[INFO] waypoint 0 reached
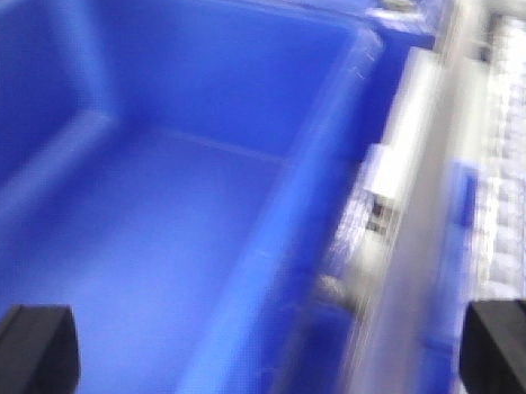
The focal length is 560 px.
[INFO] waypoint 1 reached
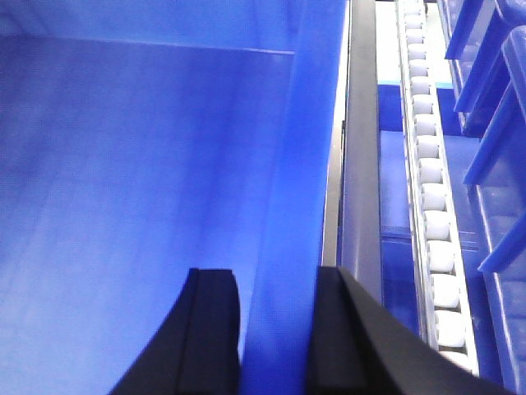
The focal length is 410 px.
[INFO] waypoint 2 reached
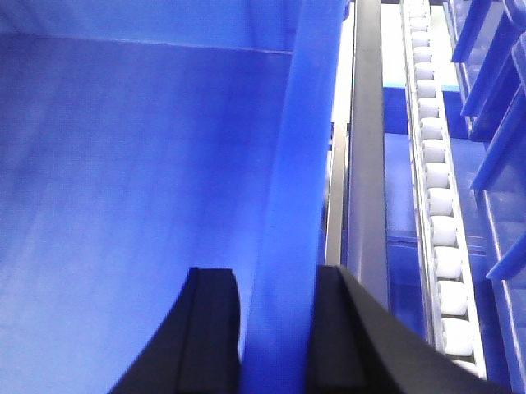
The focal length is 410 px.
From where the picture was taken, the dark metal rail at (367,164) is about 0.409 metres away.
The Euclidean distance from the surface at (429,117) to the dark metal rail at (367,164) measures 0.145 metres.
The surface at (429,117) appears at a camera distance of 0.498 metres.
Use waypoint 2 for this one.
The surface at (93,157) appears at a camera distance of 0.304 metres.
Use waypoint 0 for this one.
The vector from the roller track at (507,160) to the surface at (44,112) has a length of 0.487 metres.
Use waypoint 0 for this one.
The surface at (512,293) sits 0.465 metres from the camera.
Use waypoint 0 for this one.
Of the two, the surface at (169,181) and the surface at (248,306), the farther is the surface at (169,181).
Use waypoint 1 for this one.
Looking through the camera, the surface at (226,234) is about 0.275 metres away.
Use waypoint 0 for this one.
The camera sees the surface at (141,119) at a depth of 0.595 metres.
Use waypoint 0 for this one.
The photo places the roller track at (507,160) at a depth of 0.611 metres.
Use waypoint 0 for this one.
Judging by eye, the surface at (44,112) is 0.549 metres from the camera.
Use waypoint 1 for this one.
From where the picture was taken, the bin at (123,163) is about 0.303 metres away.
